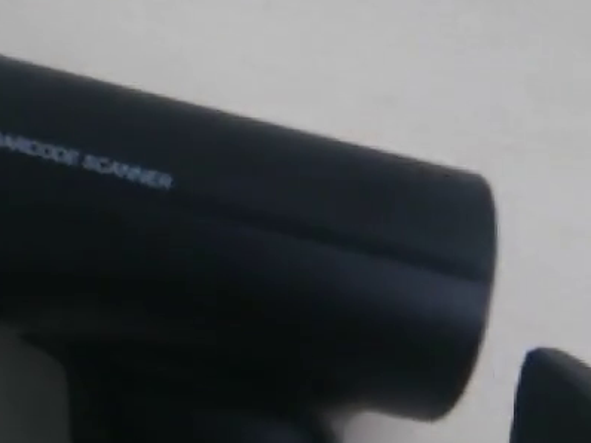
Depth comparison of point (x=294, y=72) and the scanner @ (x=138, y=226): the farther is point (x=294, y=72).
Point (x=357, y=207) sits 10 cm from the camera.
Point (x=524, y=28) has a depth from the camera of 17 cm.
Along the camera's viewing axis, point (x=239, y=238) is 9 cm out.
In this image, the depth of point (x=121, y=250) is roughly 9 cm.
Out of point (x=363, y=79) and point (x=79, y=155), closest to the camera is point (x=79, y=155).
